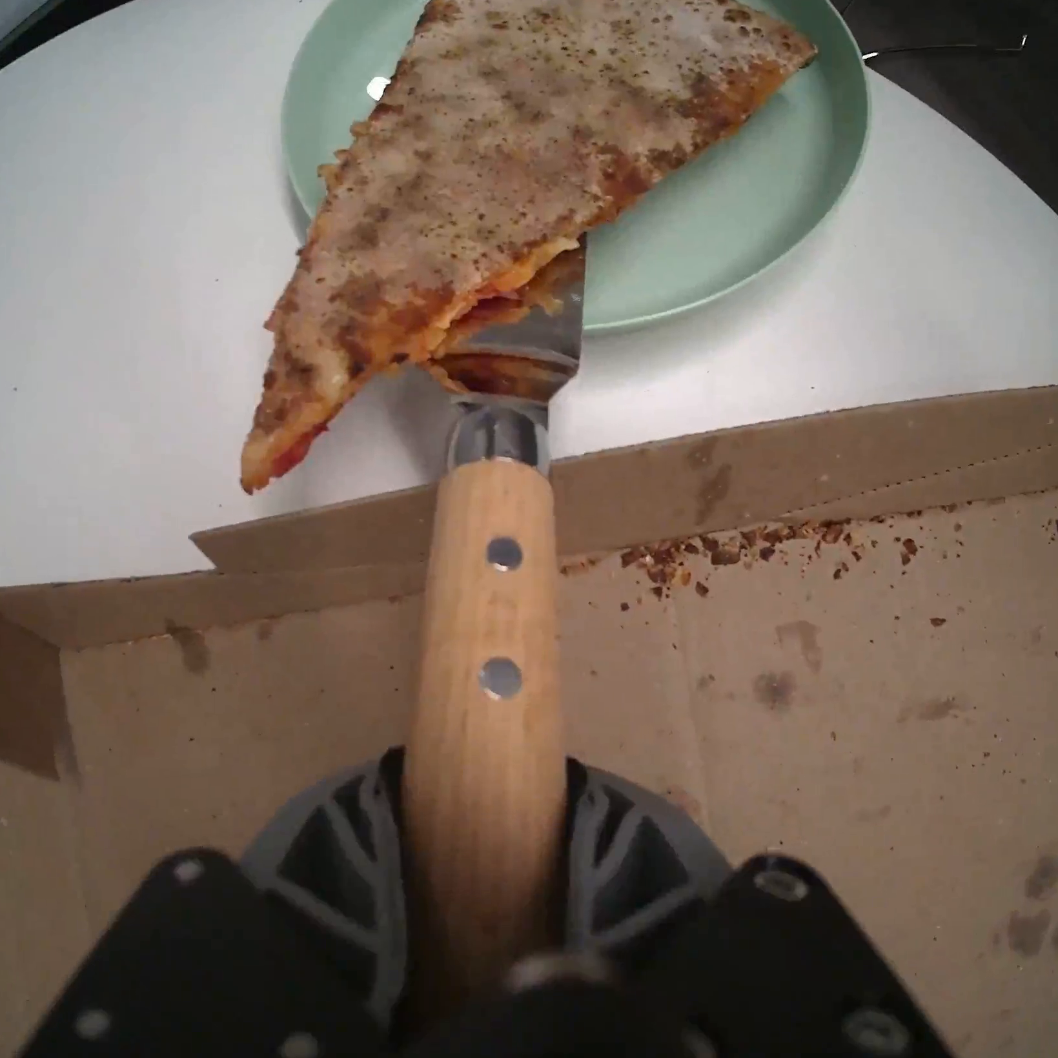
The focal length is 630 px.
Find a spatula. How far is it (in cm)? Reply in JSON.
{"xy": [482, 754], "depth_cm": 10.2}
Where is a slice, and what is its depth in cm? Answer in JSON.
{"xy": [563, 79], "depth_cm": 16.1}
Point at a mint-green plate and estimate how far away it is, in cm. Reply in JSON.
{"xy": [740, 208], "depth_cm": 17.9}
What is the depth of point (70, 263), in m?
0.218
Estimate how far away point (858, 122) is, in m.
0.164
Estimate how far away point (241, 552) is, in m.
0.163
